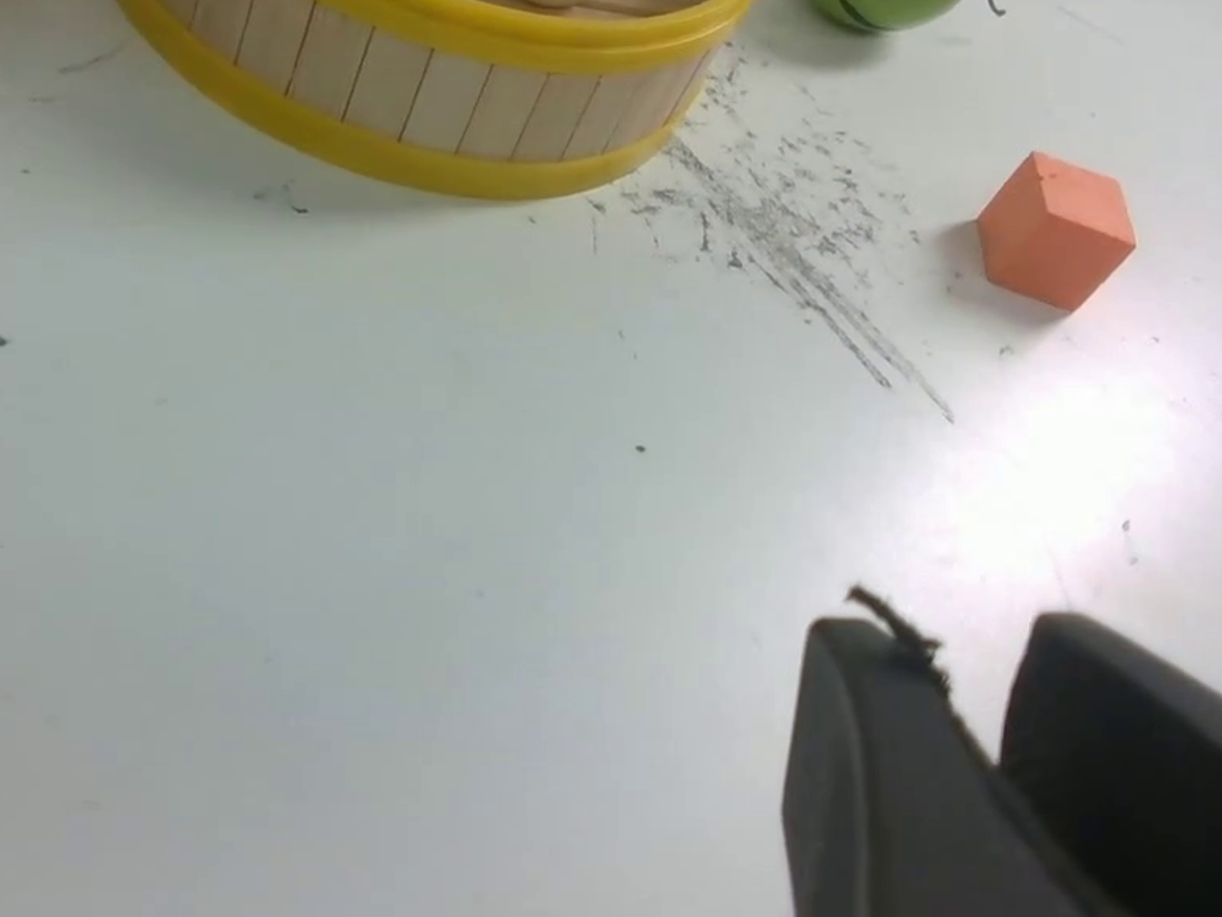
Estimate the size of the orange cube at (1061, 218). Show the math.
Actual size ≈ 4.7 cm
Opposite edges: (1033, 297), (1079, 169)
Size in the image = sqrt((1079 - 1033)^2 + (297 - 169)^2) = 136 px
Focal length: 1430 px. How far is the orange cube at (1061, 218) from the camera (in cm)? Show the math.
Depth = focal length * actual size / size in the image = 1430 * 4.7 / 136 = 49.4 cm
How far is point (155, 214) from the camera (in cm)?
41.0
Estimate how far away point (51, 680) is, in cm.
31.1
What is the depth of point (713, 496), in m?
0.404
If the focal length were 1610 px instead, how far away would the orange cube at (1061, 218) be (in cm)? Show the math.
Depth = focal length * actual size / size in the image = 1610 * 4.7 / 136 = 55.6 cm
